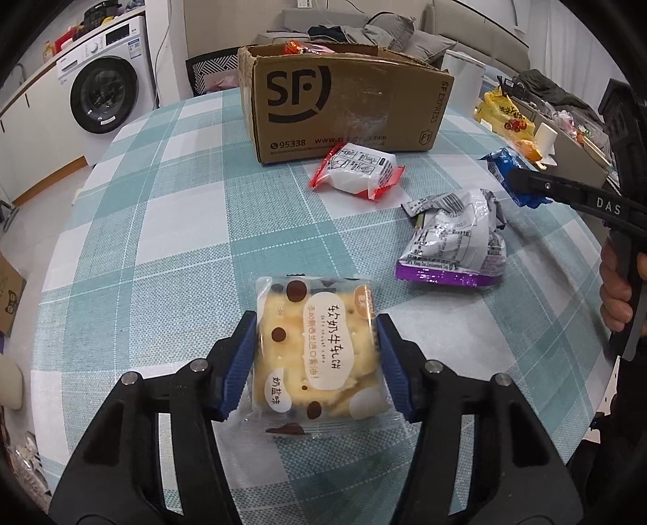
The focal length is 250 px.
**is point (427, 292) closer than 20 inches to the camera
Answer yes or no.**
yes

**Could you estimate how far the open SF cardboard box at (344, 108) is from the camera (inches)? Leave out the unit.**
9.3

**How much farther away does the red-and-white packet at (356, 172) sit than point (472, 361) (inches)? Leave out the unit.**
3.1

